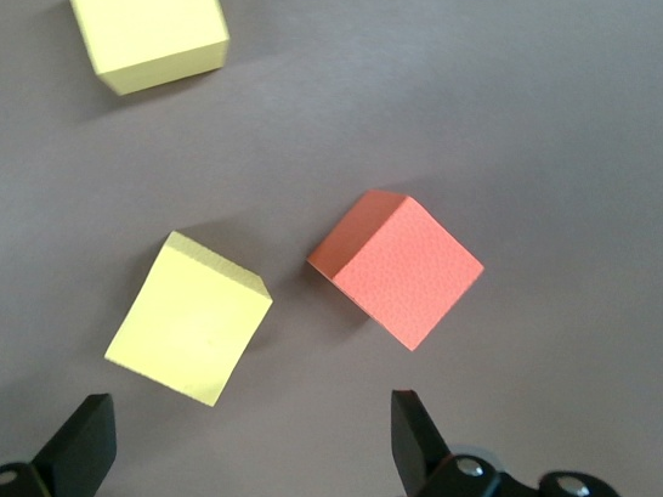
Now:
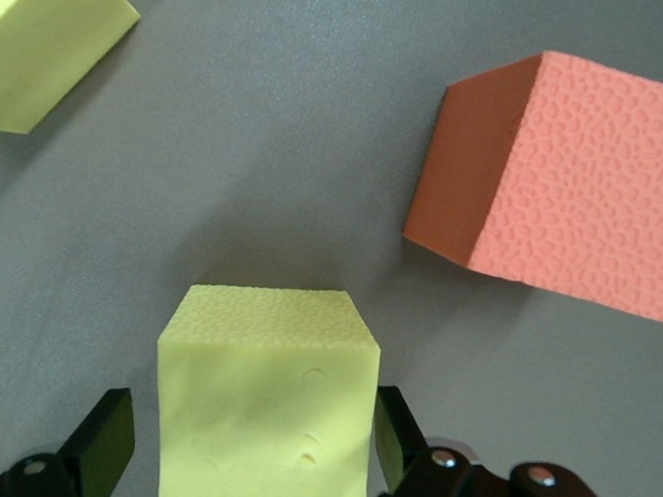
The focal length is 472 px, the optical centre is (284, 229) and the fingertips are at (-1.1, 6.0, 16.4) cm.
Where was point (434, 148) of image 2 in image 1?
[344, 219]
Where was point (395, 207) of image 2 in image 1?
[309, 242]
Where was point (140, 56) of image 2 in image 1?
[210, 87]
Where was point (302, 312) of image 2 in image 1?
[236, 271]
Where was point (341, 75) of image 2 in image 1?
[315, 155]
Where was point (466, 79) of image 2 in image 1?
[376, 191]
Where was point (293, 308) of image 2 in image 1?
[230, 267]
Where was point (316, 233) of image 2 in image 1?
[258, 235]
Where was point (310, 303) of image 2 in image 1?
[240, 270]
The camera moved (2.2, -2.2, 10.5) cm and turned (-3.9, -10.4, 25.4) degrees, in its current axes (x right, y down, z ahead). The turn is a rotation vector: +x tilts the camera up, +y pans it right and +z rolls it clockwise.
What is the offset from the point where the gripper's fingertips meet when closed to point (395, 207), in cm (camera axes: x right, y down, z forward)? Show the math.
In image 1: (309, 242)
Lens distortion: small
Without the rotation = (309, 242) rotated by (3.9, 10.4, -25.4) degrees = (390, 179)
Parallax in y = 179 - 207 = -28 px
Pixels from centre = 179 - 229 = -50 px
Depth = (focal length * move down - pixels from centre * move ahead) / parallax = (472 * (-2.2) - (-50) * 10.5) / (-28) = (-1038.4 - (-525)) / (-28) = -513.4 / (-28) = 18.3 cm
Right of the camera = (x - centre x) * depth / focal length = (395 - 284) * 18.3 / 472 = 4.3 cm
Down from the camera = (y - centre y) * depth / focal length = (207 - 229) * 18.3 / 472 = -0.9 cm
From the fingertips = (right, down, depth) - fingertips = (4.3, -0.9, 18.3) - (-1.1, 6.0, 16.4) = (5.4, -6.9, 1.9) cm
Between the fingers? no
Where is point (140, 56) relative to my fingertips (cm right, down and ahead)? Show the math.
In image 1: (210, 87)
Lens distortion: small
Without the rotation = (210, 87) rotated by (3.9, 10.4, -25.4) degrees = (233, 83)
Parallax in x = 233 - 140 = 93 px
Pixels from centre = 233 - 284 = -51 px
Depth = (focal length * move right - pixels from centre * move ahead) / parallax = (472 * 2.2 - (-51) * 10.5) / 93 = (1038.4 - (-535.5)) / 93 = 1573.9 / 93 = 16.9 cm
Right of the camera = (x - centre x) * depth / focal length = (140 - 284) * 16.9 / 472 = -5.2 cm
Down from the camera = (y - centre y) * depth / focal length = (56 - 229) * 16.9 / 472 = -6.2 cm
From the fingertips = (right, down, depth) - fingertips = (-5.2, -6.2, 16.9) - (-1.1, 6.0, 16.4) = (-4.1, -12.2, 0.5) cm
Between the fingers? no
